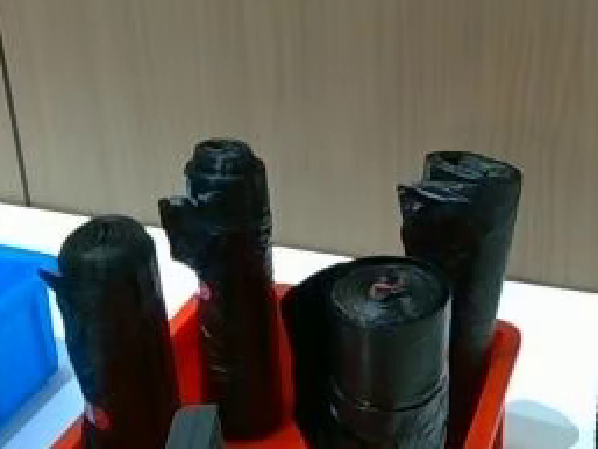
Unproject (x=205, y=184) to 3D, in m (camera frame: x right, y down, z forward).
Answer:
(-0.044, -0.019, 0.444)

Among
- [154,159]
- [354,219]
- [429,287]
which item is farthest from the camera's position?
[154,159]

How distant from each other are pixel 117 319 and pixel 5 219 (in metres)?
0.43

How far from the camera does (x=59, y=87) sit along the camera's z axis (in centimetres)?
71.4

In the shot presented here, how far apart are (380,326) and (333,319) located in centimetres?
1.8

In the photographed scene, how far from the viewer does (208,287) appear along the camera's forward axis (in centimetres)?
46.4

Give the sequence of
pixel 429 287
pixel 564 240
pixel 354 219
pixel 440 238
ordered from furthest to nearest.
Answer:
pixel 354 219 → pixel 564 240 → pixel 440 238 → pixel 429 287

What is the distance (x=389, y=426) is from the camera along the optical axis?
0.32 meters

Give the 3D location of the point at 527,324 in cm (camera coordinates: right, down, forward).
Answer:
(14.8, 6.5, 59.3)

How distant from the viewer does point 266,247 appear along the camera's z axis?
46.2cm

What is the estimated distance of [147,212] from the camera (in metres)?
0.73

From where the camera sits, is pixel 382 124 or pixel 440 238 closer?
pixel 440 238

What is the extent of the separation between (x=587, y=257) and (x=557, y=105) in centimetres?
10.9

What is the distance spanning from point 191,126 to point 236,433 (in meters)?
0.26

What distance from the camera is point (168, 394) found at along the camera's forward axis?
1.280 feet

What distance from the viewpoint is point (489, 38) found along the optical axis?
56.6cm

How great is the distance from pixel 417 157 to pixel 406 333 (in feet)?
1.09

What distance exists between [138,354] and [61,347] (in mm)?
236

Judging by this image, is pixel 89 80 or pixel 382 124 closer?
pixel 382 124

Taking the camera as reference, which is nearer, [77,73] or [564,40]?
[564,40]

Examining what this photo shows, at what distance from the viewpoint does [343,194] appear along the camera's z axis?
26.00 inches

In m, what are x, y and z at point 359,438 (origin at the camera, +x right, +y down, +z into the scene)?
(0.022, 0.074, 0.327)

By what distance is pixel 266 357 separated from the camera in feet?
1.60
